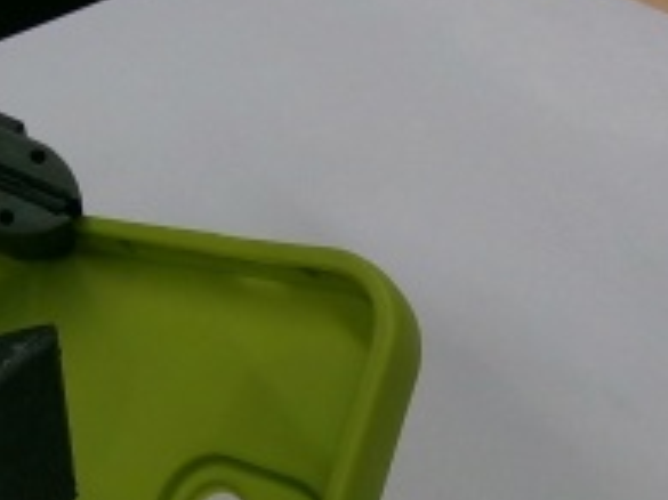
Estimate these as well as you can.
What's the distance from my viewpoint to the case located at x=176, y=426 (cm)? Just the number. 13.1
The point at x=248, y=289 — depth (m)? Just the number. 0.136
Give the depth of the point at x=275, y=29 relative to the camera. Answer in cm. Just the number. 47.4
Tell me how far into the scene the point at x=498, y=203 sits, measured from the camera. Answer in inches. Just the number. 13.3
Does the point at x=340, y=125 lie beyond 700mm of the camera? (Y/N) N
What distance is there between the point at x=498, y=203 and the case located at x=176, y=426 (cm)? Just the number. 23.6
